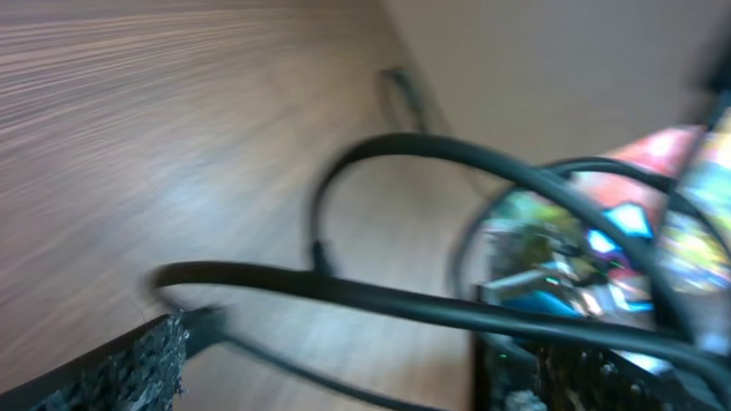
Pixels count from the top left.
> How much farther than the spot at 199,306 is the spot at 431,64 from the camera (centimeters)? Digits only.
63.0
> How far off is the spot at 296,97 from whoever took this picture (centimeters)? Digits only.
35.6
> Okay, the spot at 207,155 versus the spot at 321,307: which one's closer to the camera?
spot at 207,155
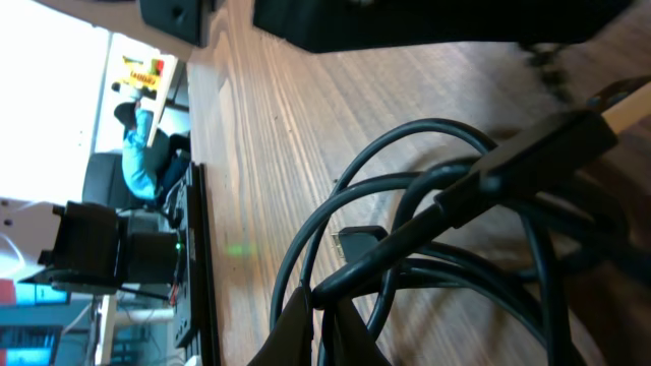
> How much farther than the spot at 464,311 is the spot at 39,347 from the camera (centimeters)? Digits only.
156.7
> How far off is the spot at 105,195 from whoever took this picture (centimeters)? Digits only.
234.0
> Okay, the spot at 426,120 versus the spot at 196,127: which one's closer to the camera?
spot at 426,120
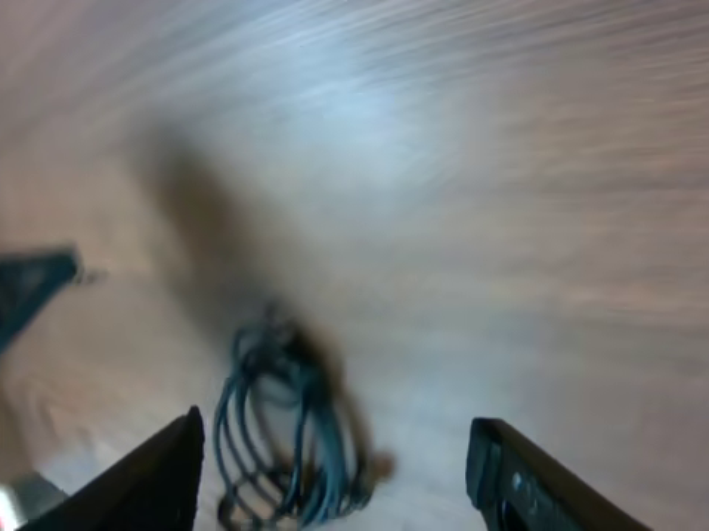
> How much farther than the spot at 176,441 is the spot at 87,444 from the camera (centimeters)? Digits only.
55.2
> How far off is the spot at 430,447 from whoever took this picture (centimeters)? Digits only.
27.7
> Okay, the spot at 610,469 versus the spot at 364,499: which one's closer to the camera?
spot at 610,469
